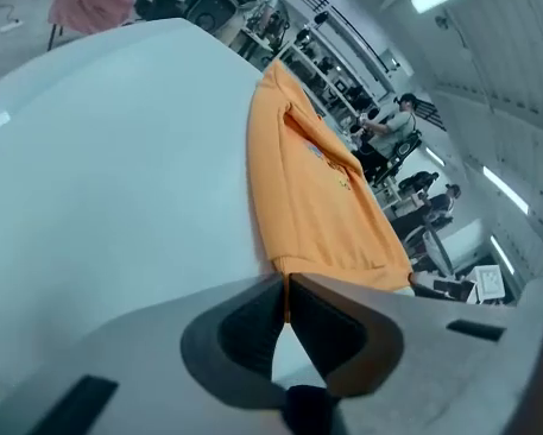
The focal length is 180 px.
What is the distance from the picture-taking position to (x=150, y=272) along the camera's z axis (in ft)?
0.253

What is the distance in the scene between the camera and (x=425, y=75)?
214.4cm

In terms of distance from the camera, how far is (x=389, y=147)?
71.52 inches

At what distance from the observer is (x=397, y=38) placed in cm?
191.1

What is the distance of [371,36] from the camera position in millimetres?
4525

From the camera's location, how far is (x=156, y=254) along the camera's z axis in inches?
3.25

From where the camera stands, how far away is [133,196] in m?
0.084

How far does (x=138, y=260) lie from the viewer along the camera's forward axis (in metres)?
0.075

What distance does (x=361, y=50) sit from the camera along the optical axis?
77.65 inches
